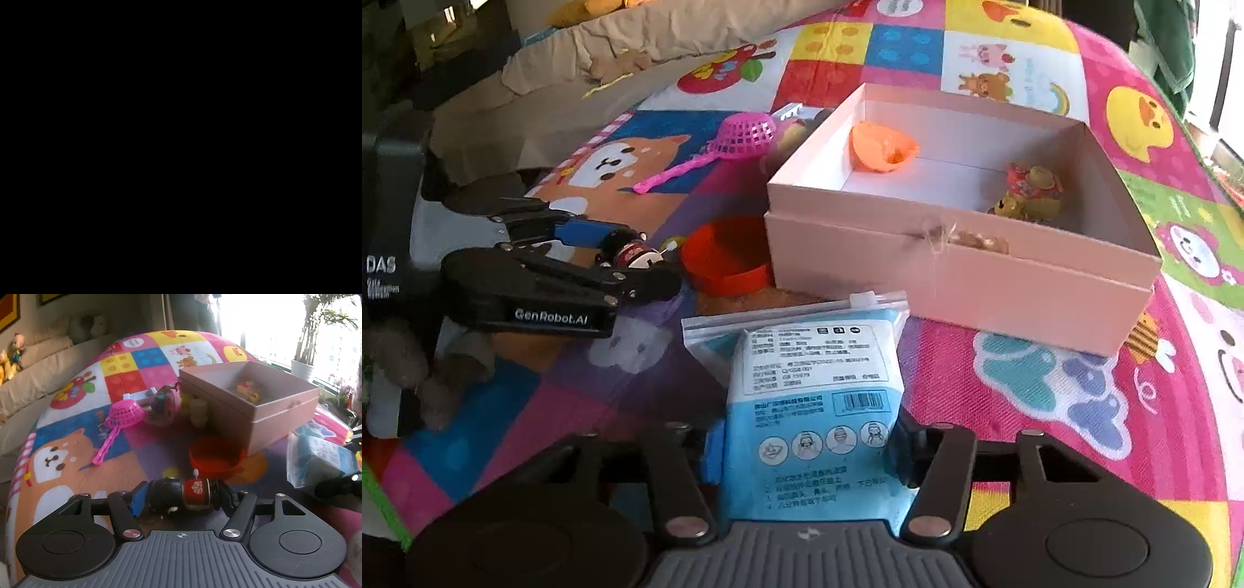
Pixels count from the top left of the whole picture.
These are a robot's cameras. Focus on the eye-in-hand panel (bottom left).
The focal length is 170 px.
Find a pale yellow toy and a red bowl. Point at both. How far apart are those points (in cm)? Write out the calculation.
Pale yellow toy: at (198, 410), depth ~ 23.9 cm
Red bowl: at (216, 455), depth ~ 20.3 cm
Offset in the image plane ~ 6.4 cm
Depth offset = 23.9 - 20.3 = 3.6 cm
Total distance = sqrt(offset in the image plane**2 + depth offset**2) = sqrt(6.4**2 + 3.6**2) = 7.3 cm
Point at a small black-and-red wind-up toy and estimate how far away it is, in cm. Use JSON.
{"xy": [181, 494], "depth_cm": 12.9}
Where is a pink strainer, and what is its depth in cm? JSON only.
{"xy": [122, 421], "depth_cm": 27.2}
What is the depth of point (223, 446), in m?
0.210
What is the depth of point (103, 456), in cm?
21.6
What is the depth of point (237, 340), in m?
2.483
